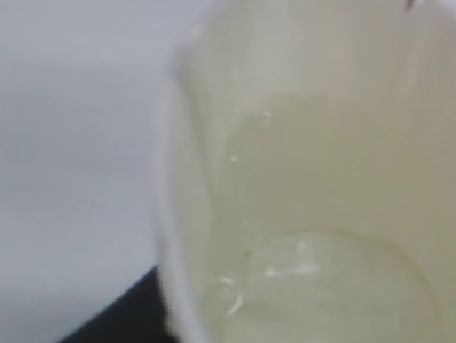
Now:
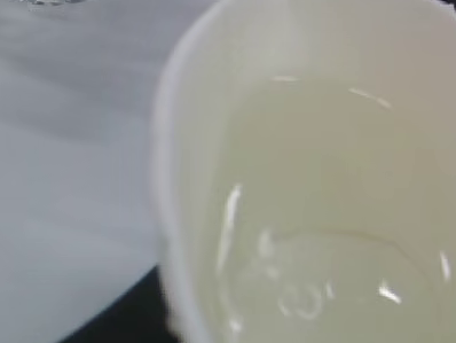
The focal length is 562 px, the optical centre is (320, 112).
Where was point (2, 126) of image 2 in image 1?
out of view
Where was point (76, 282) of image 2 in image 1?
out of view
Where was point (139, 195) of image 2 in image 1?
[61, 242]
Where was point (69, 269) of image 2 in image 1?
out of view
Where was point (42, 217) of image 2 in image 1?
out of view
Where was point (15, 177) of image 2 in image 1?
out of view
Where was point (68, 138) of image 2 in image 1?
out of view
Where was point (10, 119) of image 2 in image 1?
out of view
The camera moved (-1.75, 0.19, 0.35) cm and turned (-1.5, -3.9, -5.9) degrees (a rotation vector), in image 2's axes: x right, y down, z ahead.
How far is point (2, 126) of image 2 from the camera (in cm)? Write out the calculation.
Same point in image 1: out of view, so can't triangulate
Estimated depth ≈ 23.3 cm
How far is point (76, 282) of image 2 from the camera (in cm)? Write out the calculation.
Same point in image 1: out of view, so can't triangulate
Estimated depth ≈ 19.3 cm
